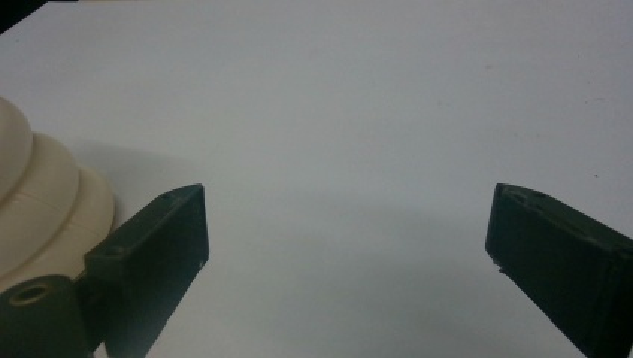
**Question:** Looking at this photo, is pixel (503,205) farther from the camera than pixel (436,239)?
**Answer:** no

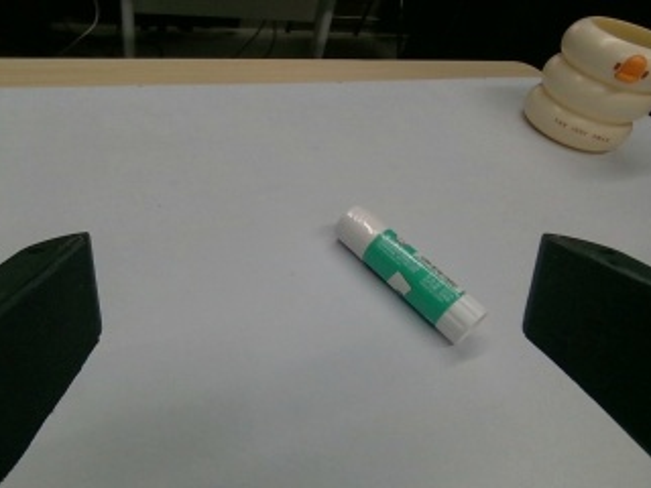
**Question:** Looking at this photo, is pixel (96,72) farther from the camera than pixel (570,432)?
**Answer:** yes

